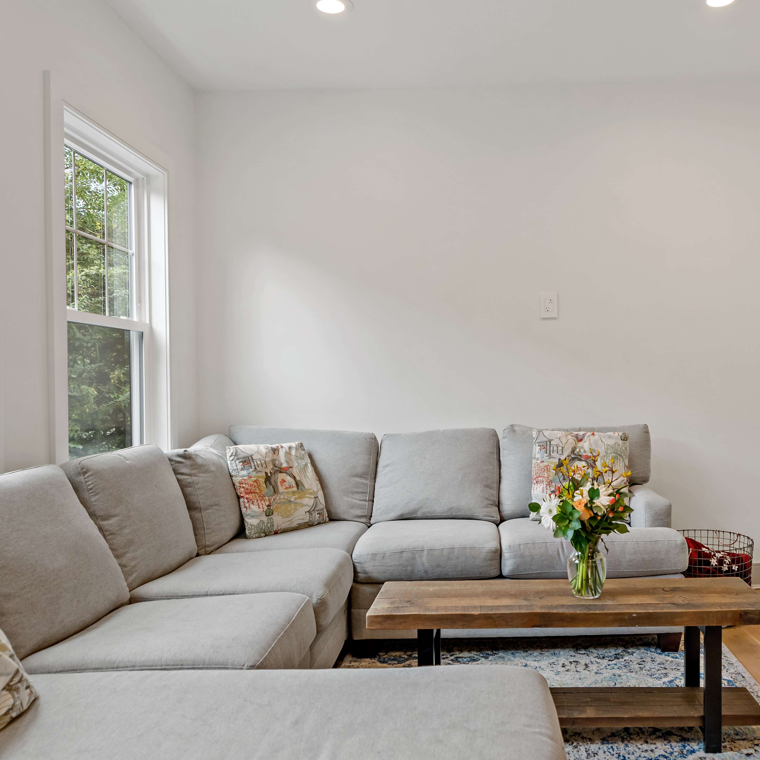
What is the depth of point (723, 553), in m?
3.260
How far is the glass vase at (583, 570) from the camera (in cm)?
211.3
